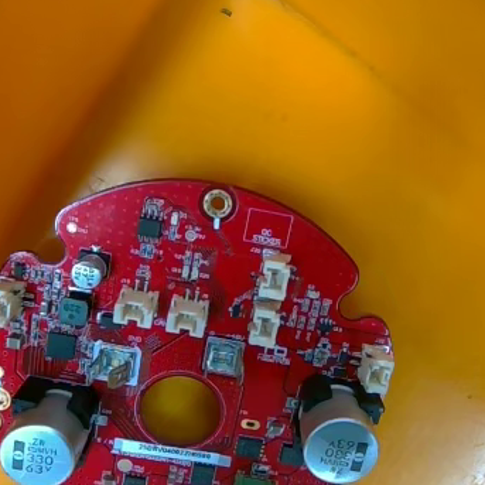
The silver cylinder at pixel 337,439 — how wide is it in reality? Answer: 14 mm.
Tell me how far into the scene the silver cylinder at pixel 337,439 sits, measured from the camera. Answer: 113 mm.
